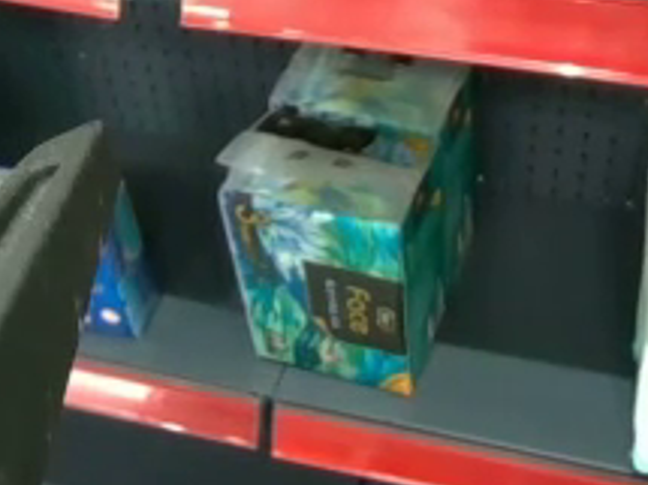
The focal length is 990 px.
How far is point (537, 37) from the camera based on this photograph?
451 mm

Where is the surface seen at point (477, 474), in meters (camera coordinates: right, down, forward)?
(0.109, 0.164, 0.696)

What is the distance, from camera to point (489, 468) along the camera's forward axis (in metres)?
0.691

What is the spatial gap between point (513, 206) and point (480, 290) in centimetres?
10.4

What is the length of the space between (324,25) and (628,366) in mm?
401

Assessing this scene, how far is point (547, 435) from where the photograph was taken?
701mm

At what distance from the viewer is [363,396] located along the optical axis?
73.2cm

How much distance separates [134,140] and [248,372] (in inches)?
10.60

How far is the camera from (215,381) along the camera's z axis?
748 millimetres

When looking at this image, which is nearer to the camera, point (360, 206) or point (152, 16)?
point (360, 206)

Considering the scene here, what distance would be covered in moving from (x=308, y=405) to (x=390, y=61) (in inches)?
10.13

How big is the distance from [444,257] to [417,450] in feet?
0.477

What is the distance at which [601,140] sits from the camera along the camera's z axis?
809 millimetres

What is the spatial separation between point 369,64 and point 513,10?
274 millimetres

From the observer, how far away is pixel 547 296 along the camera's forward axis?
790 millimetres

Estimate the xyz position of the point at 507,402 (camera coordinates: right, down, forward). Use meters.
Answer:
(0.136, 0.118, 0.724)

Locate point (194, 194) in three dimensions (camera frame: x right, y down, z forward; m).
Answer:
(-0.110, -0.041, 0.870)

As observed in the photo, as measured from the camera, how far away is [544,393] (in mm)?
727

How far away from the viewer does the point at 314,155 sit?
0.643 meters
